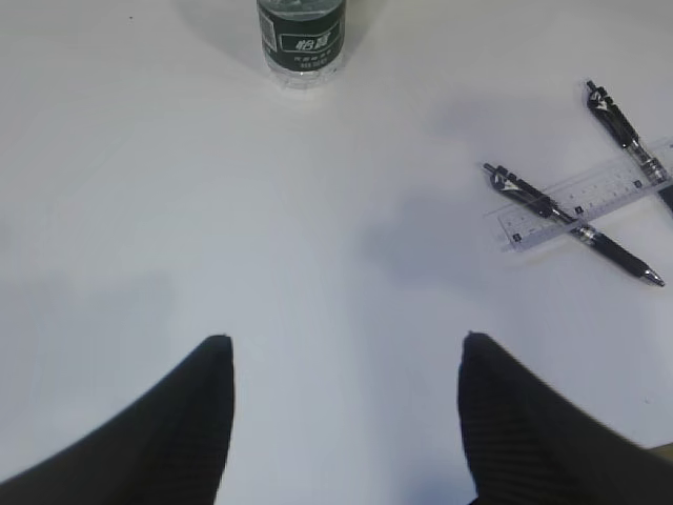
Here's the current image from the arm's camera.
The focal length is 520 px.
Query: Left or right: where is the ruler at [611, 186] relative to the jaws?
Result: right
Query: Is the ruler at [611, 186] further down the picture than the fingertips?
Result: No.
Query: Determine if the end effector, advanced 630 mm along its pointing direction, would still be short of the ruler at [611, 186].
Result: No.
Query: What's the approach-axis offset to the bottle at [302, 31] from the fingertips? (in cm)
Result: 24.9
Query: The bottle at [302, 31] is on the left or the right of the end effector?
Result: left
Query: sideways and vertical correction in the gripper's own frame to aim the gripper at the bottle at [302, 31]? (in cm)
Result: left by 2.6; up by 7.5
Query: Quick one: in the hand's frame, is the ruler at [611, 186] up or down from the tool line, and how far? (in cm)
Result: down by 3.2
